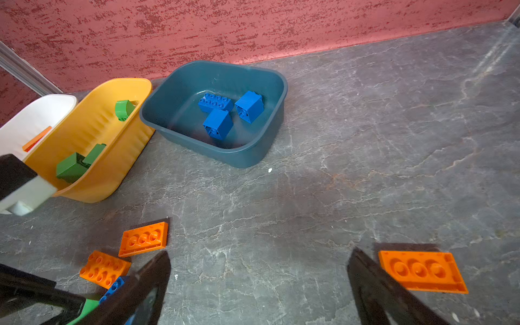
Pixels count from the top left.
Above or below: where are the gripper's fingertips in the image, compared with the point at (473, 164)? In the image, the gripper's fingertips are below the point at (473, 164).
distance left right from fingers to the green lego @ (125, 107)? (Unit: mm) It comes to 283 millimetres to the left.
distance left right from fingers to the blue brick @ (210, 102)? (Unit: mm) It comes to 87 millimetres to the left.
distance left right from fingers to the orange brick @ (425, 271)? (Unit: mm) It comes to 167 millimetres to the right.
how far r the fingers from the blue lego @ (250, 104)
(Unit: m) 0.263 metres from the fingertips.
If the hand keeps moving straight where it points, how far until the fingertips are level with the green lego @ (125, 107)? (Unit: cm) 34.5 centimetres forward.
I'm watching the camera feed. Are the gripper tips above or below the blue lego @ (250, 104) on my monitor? The gripper tips appear below the blue lego @ (250, 104) in the picture.
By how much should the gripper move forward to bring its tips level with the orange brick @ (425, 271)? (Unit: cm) Approx. 5.0 centimetres.
